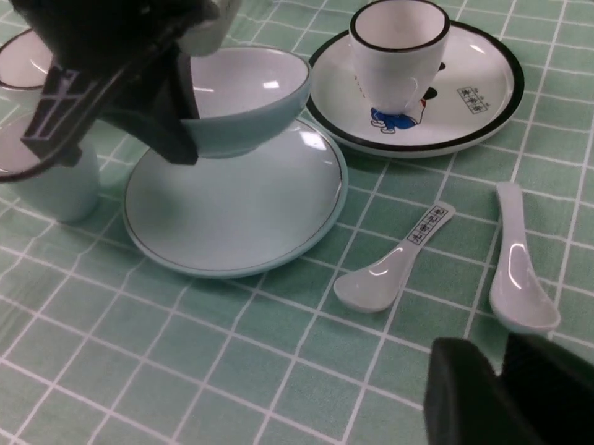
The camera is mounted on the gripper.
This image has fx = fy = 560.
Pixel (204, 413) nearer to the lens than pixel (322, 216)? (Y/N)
Y.
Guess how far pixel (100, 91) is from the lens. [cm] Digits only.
27.3
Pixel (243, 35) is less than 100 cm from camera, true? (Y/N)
Y.
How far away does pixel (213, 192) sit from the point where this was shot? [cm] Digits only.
46.0
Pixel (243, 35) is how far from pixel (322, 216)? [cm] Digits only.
28.2
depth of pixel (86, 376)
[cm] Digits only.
37.4
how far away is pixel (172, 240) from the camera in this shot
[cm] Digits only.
42.5
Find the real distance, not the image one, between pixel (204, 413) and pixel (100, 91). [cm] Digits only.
20.4
